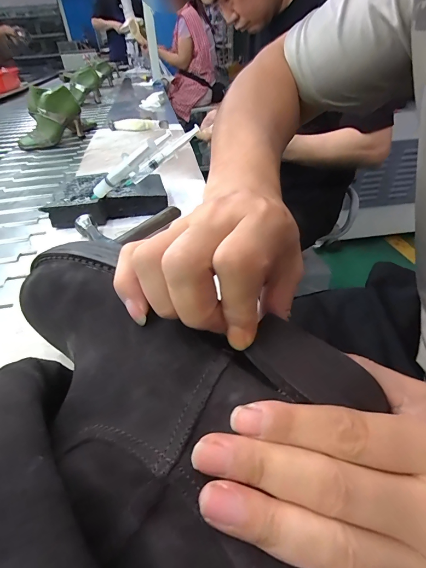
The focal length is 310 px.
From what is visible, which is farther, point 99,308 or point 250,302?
point 99,308

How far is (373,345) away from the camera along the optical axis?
1.303ft

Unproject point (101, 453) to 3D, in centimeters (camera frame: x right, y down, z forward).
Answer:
(-4.9, 7.5, 13.7)

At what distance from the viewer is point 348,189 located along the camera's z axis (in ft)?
2.971

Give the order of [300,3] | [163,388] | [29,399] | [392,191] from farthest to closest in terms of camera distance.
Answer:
[392,191] → [300,3] → [163,388] → [29,399]

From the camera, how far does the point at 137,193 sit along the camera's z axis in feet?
1.505

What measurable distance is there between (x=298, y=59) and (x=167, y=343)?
0.315 metres

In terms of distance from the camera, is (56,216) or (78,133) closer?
(56,216)

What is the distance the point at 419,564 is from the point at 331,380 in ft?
0.235

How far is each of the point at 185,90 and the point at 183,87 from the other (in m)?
0.025

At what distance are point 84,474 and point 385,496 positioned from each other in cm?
12.0

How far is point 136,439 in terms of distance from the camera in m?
0.142

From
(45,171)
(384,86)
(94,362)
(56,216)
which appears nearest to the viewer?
(94,362)

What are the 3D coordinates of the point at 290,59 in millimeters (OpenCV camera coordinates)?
(79, -230, 320)

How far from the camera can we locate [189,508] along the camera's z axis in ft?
0.405

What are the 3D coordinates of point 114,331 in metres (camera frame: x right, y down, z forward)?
(-0.057, 0.027, 0.180)

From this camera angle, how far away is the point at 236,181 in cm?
23.6

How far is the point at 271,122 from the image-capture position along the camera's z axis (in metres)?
0.290

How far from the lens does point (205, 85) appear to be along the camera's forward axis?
7.720 ft

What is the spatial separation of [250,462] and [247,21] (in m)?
0.853

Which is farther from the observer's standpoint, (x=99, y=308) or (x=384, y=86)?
(x=384, y=86)

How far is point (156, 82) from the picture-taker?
1816 millimetres

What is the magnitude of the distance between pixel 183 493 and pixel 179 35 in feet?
8.697
